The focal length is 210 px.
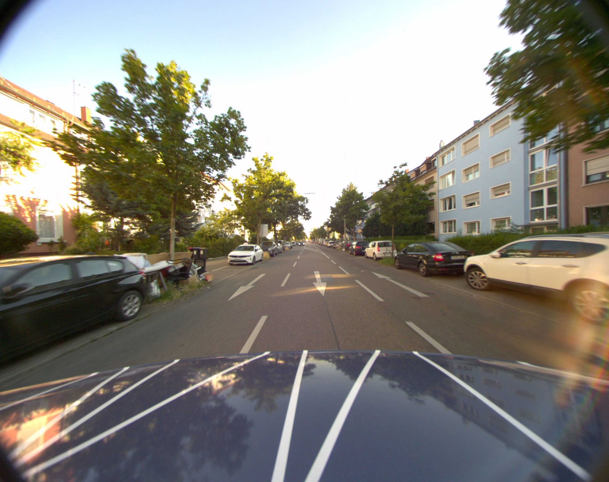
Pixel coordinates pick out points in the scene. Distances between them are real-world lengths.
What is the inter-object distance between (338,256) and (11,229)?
2121 cm

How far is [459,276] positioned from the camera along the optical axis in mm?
8082

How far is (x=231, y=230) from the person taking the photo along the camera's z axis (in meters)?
27.9

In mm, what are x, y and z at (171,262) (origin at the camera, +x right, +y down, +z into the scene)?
(-4612, 652, 7329)

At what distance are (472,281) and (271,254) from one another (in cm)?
1753

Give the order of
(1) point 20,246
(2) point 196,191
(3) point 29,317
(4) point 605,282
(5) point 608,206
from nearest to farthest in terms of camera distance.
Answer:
1. (3) point 29,317
2. (4) point 605,282
3. (2) point 196,191
4. (1) point 20,246
5. (5) point 608,206

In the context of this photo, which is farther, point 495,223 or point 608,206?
point 495,223

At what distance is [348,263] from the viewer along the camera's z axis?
53.7 ft

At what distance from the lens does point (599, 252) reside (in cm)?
376

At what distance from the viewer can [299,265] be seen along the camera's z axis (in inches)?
571

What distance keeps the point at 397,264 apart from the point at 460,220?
1716cm

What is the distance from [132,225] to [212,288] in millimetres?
5407

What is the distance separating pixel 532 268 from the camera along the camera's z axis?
4731mm

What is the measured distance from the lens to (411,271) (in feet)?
32.9

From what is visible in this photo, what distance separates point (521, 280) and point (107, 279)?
9016 mm

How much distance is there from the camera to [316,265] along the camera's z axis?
14960 mm

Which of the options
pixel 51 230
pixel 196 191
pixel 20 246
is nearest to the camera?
pixel 196 191

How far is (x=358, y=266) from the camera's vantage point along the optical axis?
14292 mm

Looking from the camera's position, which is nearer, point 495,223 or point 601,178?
point 601,178

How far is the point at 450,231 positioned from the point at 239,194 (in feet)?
80.7

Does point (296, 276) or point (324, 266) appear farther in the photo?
point (324, 266)

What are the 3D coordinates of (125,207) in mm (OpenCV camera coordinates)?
(-8346, -1633, 9897)

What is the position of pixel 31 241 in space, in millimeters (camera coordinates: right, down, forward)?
(-12770, -89, 9954)
